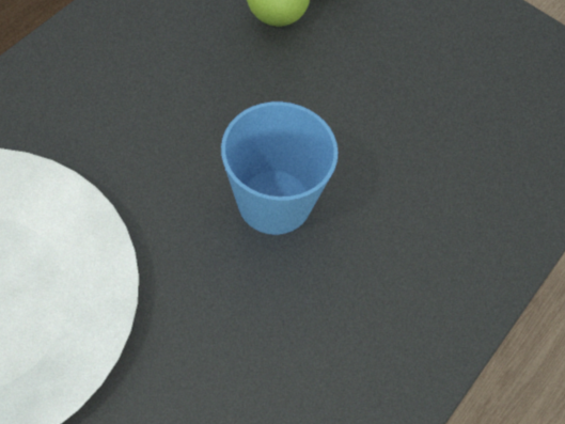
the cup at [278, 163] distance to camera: 717mm
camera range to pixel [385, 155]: 744mm
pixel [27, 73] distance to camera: 763mm
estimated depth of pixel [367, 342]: 657mm
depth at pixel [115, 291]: 649mm
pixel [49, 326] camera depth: 645mm
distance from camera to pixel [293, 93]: 771mm
